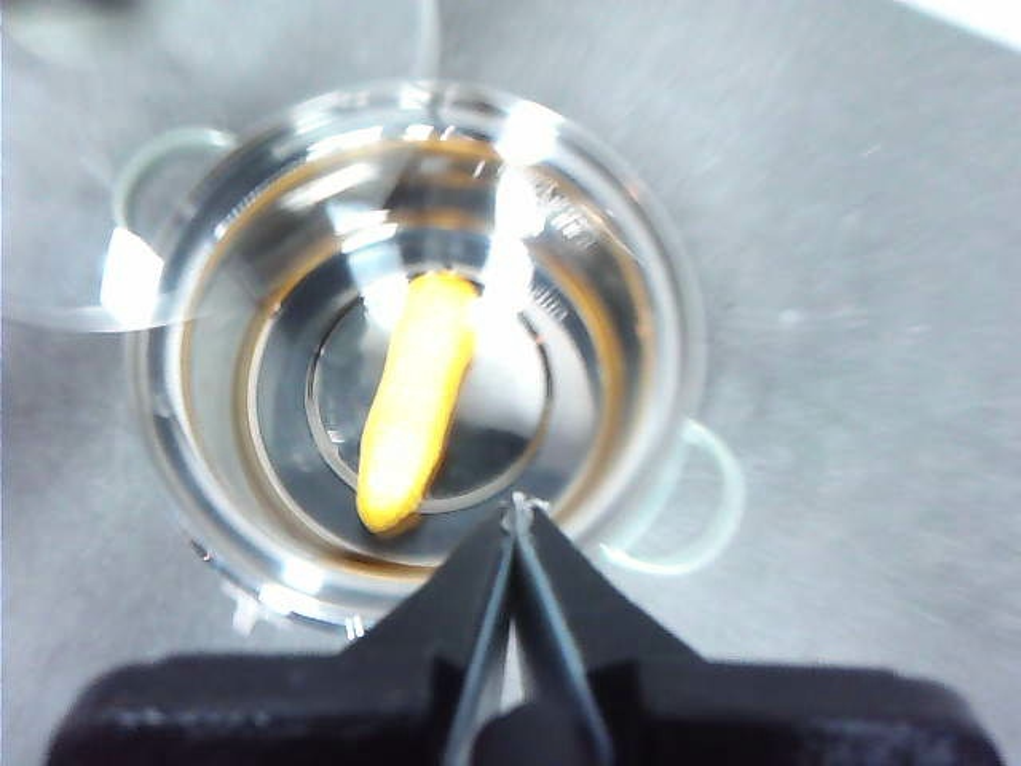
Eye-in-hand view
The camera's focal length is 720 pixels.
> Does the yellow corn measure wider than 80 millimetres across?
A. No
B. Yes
A
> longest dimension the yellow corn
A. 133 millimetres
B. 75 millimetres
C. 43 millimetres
A
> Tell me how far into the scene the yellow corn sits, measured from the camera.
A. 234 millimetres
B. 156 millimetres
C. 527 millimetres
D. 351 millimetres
D
